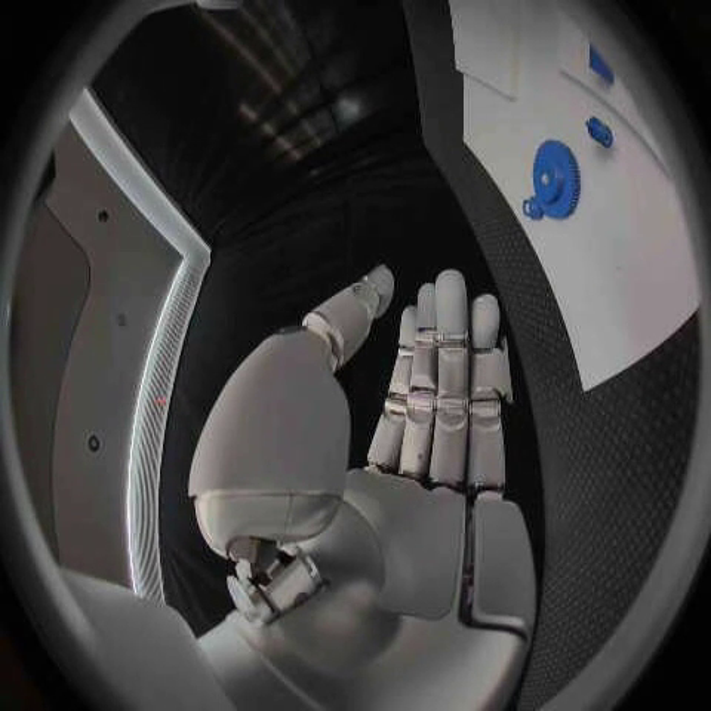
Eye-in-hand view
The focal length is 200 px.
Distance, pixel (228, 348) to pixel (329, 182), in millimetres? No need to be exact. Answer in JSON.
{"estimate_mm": 1041}
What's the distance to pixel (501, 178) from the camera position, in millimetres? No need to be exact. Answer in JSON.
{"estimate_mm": 200}
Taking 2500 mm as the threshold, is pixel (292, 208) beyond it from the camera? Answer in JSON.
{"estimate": false}
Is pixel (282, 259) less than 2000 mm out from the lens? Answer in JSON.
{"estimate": true}
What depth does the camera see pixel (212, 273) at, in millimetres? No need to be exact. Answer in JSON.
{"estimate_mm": 1408}
